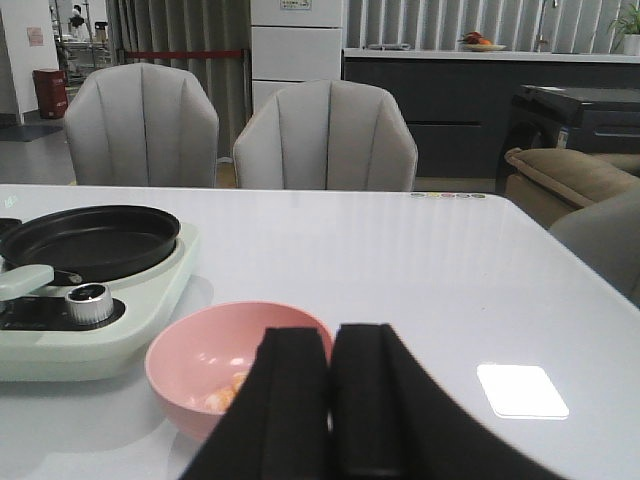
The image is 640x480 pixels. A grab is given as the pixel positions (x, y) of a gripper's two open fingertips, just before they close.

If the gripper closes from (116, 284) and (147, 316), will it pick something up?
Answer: No

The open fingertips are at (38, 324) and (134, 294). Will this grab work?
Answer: Yes

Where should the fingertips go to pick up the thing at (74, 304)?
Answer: [[48, 302], [133, 317]]

